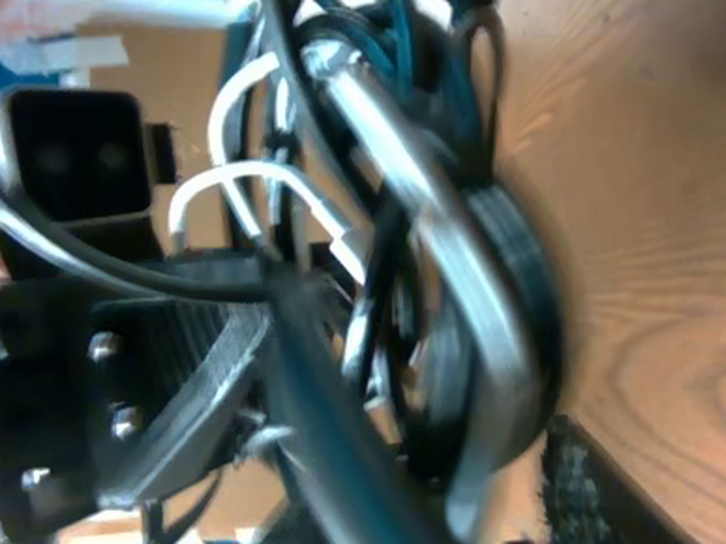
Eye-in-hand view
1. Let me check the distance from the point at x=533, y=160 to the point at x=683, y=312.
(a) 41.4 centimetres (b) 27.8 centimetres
b
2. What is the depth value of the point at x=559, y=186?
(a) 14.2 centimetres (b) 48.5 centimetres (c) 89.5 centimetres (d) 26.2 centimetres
b
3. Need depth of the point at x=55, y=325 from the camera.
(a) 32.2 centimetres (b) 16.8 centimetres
b
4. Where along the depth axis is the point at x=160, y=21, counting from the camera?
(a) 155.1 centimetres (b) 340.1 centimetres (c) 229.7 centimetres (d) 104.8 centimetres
d
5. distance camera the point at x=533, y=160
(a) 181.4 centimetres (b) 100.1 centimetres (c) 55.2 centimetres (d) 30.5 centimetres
c
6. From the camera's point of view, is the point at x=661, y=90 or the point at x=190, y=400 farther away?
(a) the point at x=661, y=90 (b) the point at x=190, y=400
a
